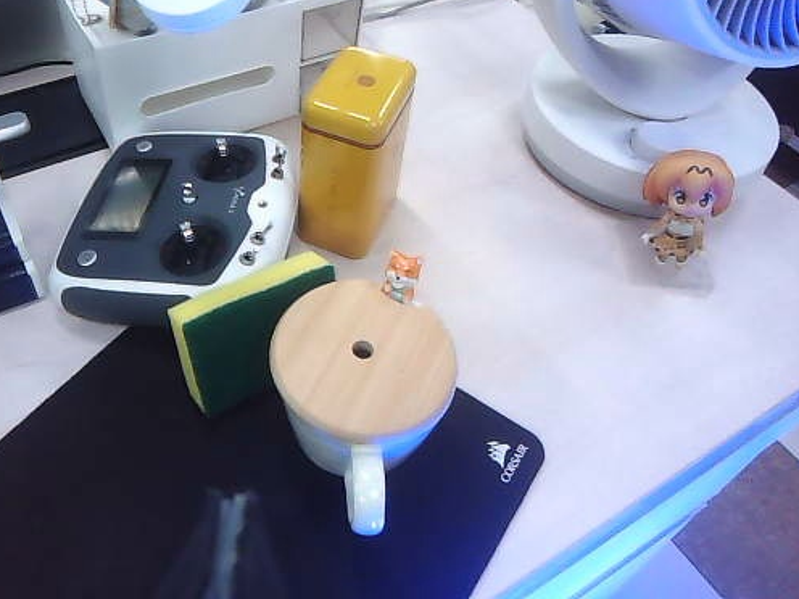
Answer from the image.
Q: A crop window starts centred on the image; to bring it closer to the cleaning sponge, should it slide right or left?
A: Left
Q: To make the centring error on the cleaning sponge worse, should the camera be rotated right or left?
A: Right
